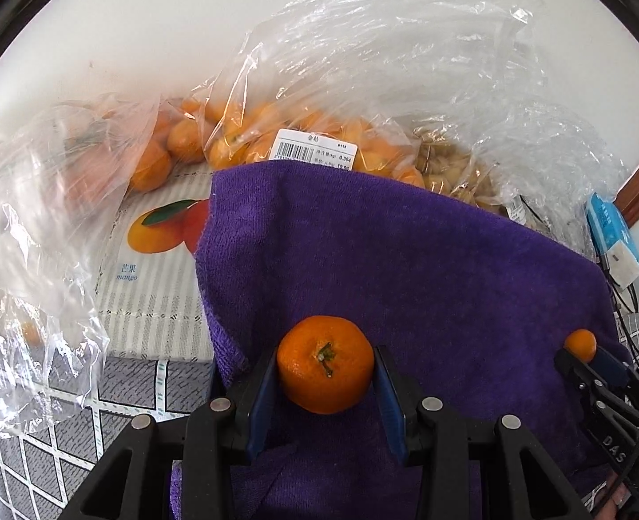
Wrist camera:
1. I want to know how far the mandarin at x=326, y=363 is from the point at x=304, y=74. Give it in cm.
around 19.2cm
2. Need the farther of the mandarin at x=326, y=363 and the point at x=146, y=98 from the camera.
the point at x=146, y=98
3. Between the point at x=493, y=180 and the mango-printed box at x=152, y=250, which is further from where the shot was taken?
the point at x=493, y=180
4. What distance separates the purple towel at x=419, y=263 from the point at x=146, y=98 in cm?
around 24.2cm
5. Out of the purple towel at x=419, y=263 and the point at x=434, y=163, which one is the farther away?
the point at x=434, y=163
